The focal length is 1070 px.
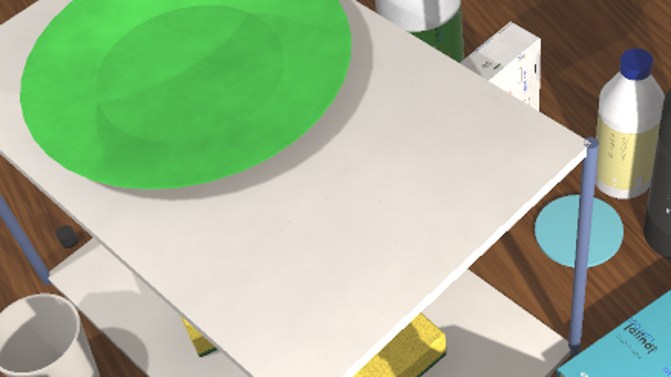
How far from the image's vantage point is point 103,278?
1.129 meters

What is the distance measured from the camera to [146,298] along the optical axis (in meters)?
1.105

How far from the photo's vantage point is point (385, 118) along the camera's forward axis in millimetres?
818

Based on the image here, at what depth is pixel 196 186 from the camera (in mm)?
801

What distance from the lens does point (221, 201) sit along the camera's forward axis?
788 mm

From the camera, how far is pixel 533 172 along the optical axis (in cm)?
76.6

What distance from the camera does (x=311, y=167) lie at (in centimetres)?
79.7

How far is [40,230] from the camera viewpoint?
1.194 metres

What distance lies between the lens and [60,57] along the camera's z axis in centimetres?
89.0
